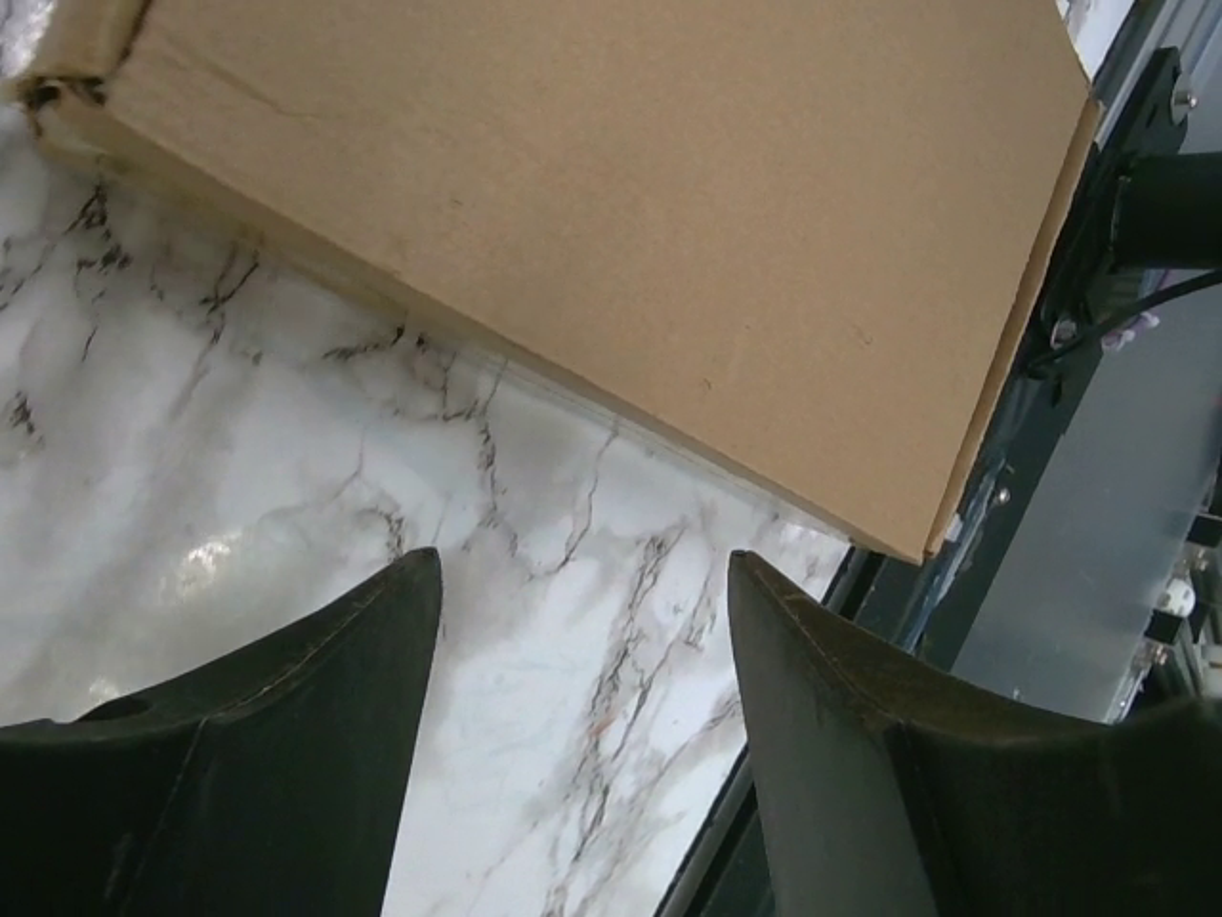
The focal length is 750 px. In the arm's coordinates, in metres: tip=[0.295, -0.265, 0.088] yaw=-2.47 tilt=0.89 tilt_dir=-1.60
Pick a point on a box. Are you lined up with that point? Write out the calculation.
Box: at (766, 224)
Spot straight below the gripper: (429, 489)
Gap right in the picture ≈ 0.056 m
Gap up in the picture ≈ 0.066 m
Picture right, in the arm's axes = (cos(yaw), sin(yaw)) = (cos(-2.47), sin(-2.47)) = (-0.783, -0.622)
Picture up, in the arm's axes = (-sin(yaw), cos(yaw)) = (0.622, -0.783)
Move = gap right × picture right + gap up × picture up = 0.056 × (-0.783, -0.622) + 0.066 × (0.622, -0.783) = (-0.003, -0.087) m
New position = tip + move = (0.295, -0.265) + (-0.003, -0.087) = (0.292, -0.352) m
Distance to move = √((-0.003)² + (-0.087)²) = 0.087 m
Lined up (within 0.02 m)? 0.087 ≥ 0.02, so no
